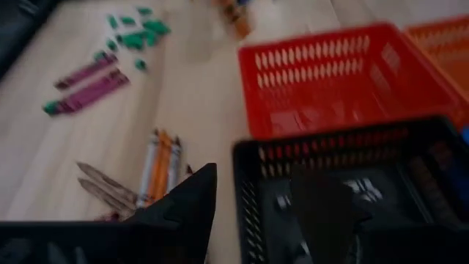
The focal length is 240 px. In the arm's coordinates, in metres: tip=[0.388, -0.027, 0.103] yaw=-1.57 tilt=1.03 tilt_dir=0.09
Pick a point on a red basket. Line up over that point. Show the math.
Red basket: at (344, 81)
Where the gripper would land: (268, 238)
Gap right in the picture ≈ 0.098 m
Gap up in the picture ≈ 0.159 m
Picture right, in the arm's axes = (cos(yaw), sin(yaw)) = (cos(-1.57), sin(-1.57)) = (0.001, -1.000)
Picture up, in the arm's axes = (-sin(yaw), cos(yaw)) = (1.000, 0.001)
Move = gap right × picture right + gap up × picture up = 0.098 × (0.001, -1.000) + 0.159 × (1.000, 0.001) = (0.159, -0.098) m
Goal = tip + move = (0.388, -0.027) + (0.159, -0.098) = (0.547, -0.125) m
Distance to move = √(0.159² + (-0.098)²) = 0.187 m
Lined up before moving (within 0.02 m)? 0.187 ≥ 0.02, so no
